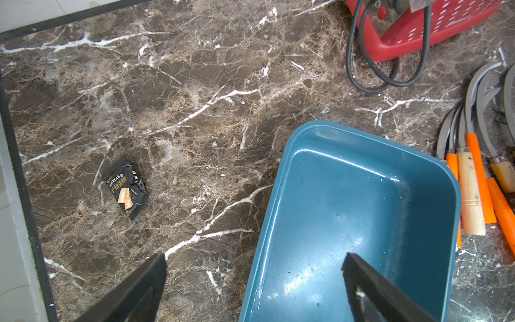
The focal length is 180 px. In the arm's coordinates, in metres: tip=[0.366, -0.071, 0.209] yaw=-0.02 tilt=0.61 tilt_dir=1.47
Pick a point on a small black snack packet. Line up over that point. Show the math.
Small black snack packet: at (127, 190)
Going straight down, the gripper lands at: (249, 212)
Gap right in the image ≈ -0.180 m
Gap up in the image ≈ 0.034 m
Image right, in the arm's axes = (cos(yaw), sin(yaw)) = (cos(-0.02), sin(-0.02)) = (1.000, -0.020)
Image up, in the arm's axes = (-sin(yaw), cos(yaw)) = (0.020, 1.000)
Move = gap right × image right + gap up × image up = -0.180 × (1.000, -0.020) + 0.034 × (0.020, 1.000) = (-0.179, 0.038) m
Goal = tip + move = (0.366, -0.071) + (-0.179, 0.038) = (0.187, -0.033) m
Length of the move = √((-0.179)² + 0.038²) = 0.183 m
Lined up before moving (within 0.02 m)? 0.183 ≥ 0.02, so no
